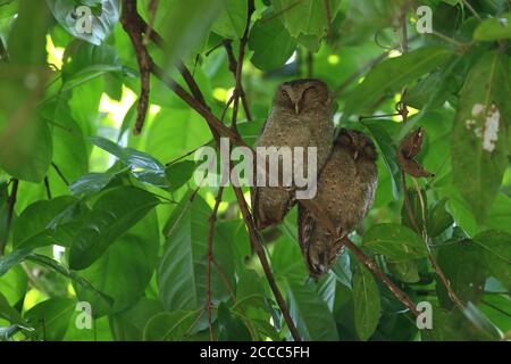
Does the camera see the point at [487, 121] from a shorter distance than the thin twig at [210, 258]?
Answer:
Yep
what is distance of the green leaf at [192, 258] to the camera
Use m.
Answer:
About 1.53 meters
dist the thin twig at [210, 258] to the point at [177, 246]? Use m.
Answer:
About 0.18 meters
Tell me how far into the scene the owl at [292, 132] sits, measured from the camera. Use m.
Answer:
About 1.51 meters
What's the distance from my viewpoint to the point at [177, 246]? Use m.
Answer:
About 1.54 meters
